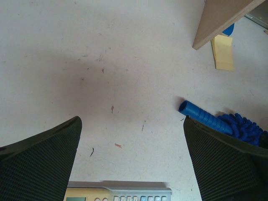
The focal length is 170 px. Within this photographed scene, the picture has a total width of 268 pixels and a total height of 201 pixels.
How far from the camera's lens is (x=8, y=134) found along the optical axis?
0.201m

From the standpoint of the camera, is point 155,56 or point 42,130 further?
point 155,56

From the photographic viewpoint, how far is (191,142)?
0.428 feet

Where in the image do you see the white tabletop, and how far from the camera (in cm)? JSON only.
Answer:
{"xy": [125, 62], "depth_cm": 27.5}

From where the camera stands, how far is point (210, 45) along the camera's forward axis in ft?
1.147

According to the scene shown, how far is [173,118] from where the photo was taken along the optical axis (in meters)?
0.282

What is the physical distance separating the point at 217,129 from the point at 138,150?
0.467ft

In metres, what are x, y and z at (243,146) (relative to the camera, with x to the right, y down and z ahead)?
(0.055, 0.023, 0.081)

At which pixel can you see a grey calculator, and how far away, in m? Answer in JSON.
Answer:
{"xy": [121, 193], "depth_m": 0.215}

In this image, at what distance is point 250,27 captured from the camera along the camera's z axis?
0.412m

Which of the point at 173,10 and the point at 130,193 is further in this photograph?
the point at 173,10

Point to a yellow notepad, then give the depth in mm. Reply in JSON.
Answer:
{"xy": [221, 52], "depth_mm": 348}

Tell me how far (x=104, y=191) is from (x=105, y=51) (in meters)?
0.205

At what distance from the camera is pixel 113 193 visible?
8.36 inches

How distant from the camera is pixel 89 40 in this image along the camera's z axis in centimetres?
26.3

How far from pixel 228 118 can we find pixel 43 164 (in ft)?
0.987

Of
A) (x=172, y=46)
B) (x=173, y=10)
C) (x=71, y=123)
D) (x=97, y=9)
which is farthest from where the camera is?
(x=173, y=10)

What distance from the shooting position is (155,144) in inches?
10.28

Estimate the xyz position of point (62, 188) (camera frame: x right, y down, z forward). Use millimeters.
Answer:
(-49, 61, 112)

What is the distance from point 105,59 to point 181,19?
19.0 cm
